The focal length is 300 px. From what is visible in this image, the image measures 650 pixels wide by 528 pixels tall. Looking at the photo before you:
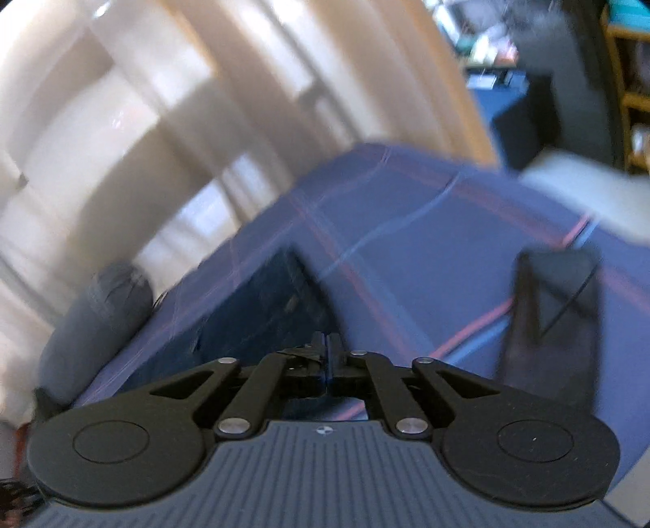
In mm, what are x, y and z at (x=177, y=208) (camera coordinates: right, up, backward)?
(-325, 131, -579)

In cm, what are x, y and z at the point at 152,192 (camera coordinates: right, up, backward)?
(-37.0, 16.2, -54.3)

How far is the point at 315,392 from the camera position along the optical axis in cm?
9.3

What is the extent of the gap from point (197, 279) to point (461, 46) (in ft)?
5.317

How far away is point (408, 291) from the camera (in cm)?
26.2

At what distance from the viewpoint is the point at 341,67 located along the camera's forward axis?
19.89 inches

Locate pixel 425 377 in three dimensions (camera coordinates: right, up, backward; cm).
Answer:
(2.7, -3.0, -7.8)

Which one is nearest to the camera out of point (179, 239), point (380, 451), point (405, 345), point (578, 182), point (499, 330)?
point (380, 451)

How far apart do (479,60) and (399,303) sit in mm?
1544

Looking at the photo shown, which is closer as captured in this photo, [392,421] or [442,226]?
[392,421]

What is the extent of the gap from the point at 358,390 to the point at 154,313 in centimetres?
65.3

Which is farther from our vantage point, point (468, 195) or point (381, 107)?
point (381, 107)

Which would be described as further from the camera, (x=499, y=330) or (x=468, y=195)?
(x=468, y=195)

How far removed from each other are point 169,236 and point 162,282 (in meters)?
0.121

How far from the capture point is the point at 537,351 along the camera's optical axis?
0.159 meters

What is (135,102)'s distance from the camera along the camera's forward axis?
17.01 inches

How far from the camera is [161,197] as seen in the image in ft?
1.818

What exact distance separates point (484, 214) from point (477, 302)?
4.10 inches

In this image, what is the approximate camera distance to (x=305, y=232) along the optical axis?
447 millimetres

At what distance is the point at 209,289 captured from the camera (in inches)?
20.08

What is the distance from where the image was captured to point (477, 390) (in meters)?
0.070

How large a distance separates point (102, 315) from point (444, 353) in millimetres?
641

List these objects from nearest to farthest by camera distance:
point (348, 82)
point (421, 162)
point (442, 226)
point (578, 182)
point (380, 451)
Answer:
point (380, 451) < point (442, 226) < point (421, 162) < point (348, 82) < point (578, 182)
